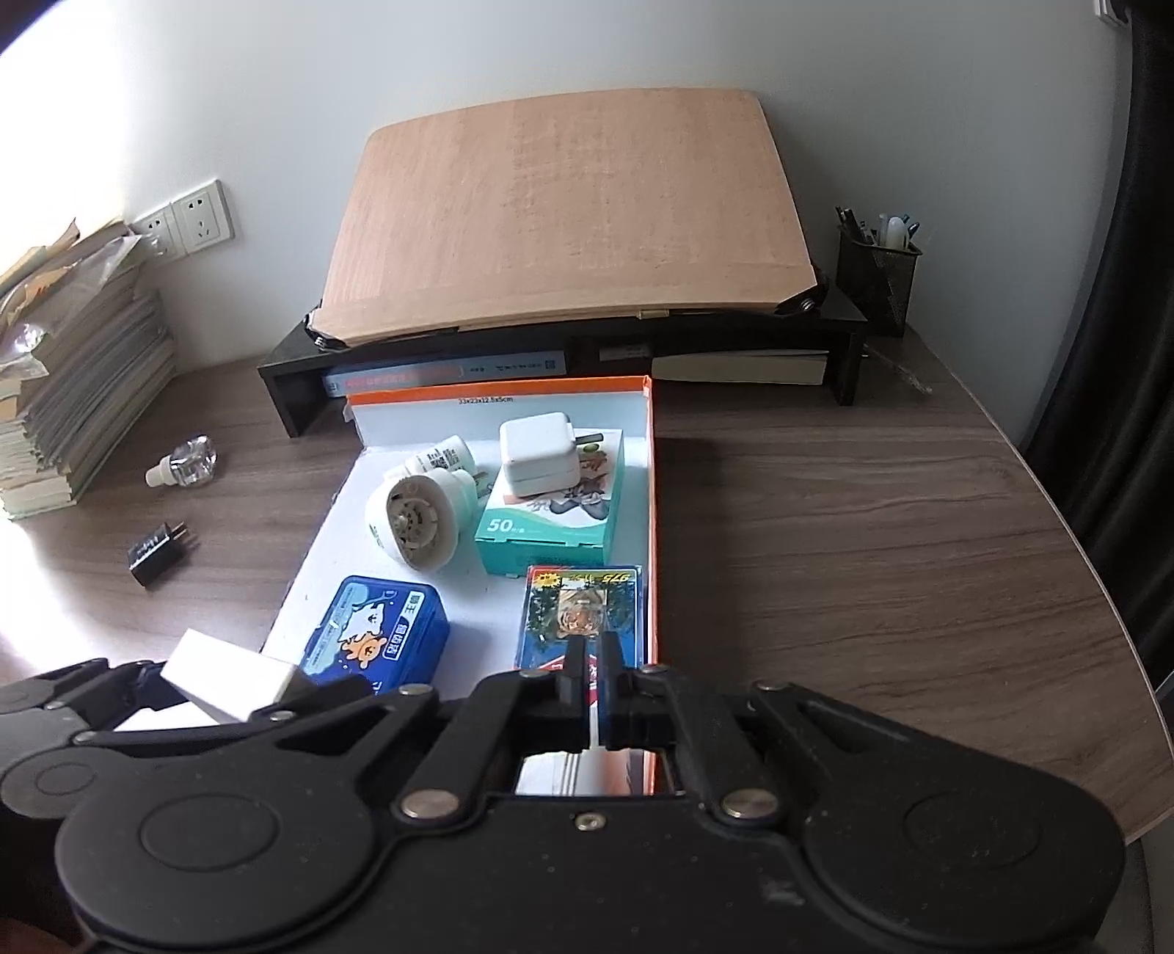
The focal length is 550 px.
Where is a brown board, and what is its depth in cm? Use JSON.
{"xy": [613, 203], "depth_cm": 37.5}
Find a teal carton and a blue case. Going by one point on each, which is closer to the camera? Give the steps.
Teal carton: at (560, 528), depth ≈ 28.0 cm
Blue case: at (385, 630), depth ≈ 24.1 cm
Depths: 24.1 < 28.0
Answer: blue case
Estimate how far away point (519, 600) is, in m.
0.286
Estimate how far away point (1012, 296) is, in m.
0.501
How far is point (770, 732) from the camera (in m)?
0.078
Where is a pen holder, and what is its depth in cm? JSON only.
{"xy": [874, 276], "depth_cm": 44.8}
